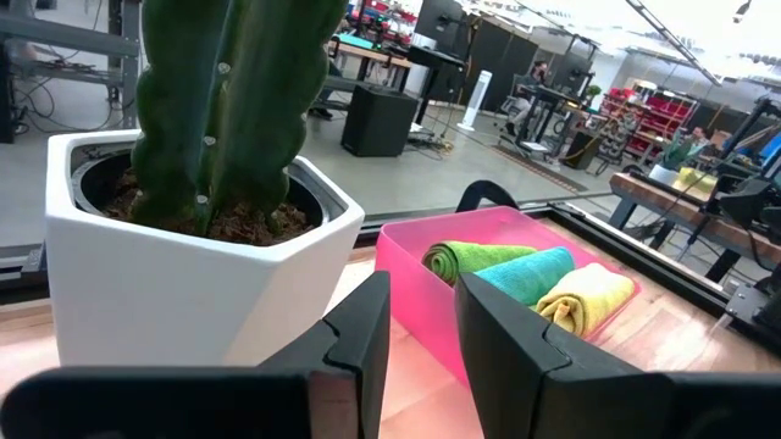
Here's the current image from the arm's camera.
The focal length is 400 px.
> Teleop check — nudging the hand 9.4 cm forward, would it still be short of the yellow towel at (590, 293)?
Yes.
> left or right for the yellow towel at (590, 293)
right
